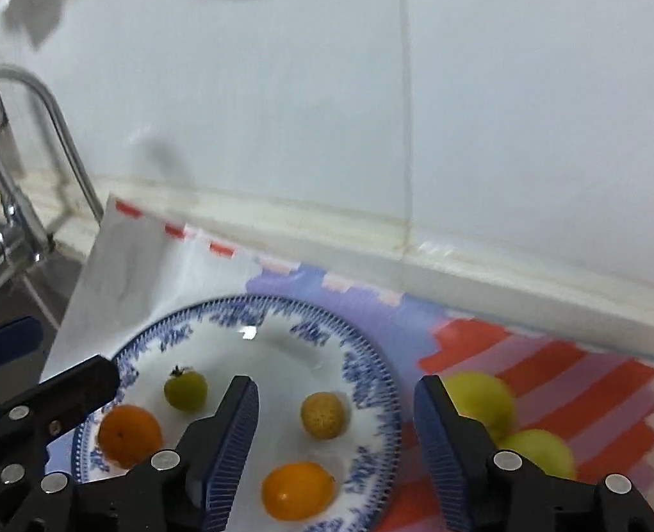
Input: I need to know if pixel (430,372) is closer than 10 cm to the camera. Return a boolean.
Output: false
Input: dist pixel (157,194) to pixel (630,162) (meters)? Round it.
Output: 0.41 m
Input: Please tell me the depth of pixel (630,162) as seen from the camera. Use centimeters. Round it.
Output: 16 cm
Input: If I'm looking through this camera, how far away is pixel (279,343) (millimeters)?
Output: 273 mm
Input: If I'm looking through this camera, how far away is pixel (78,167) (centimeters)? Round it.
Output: 25 cm
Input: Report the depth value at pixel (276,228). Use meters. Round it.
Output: 0.32 m
